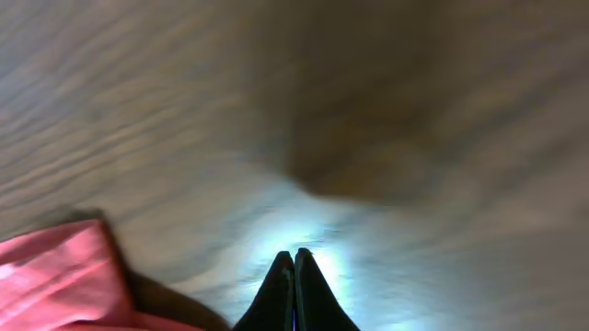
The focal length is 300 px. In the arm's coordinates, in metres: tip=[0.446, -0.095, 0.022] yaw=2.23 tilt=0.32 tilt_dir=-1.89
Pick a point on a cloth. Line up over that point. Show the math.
Cloth: at (64, 294)
Spot straight below the gripper: (305, 236)
Error right in the picture ~ -0.113 m
Error up in the picture ~ -0.034 m
Picture right, in the arm's axes = (cos(yaw), sin(yaw)) = (cos(2.23), sin(2.23)) = (-0.612, 0.790)
Picture up, in the arm's axes = (-sin(yaw), cos(yaw)) = (-0.790, -0.612)
Move = error right * picture right + error up * picture up = -0.113 * (-0.612, 0.790) + (-0.034) * (-0.790, -0.612) = (0.096, -0.068) m
Target = tip + move = (0.446, -0.095) + (0.096, -0.068) = (0.542, -0.163) m
Distance to move = sqrt(0.096**2 + (-0.068)**2) = 0.118 m
Lined up already (within 0.02 m)? 0.118 >= 0.02, so no
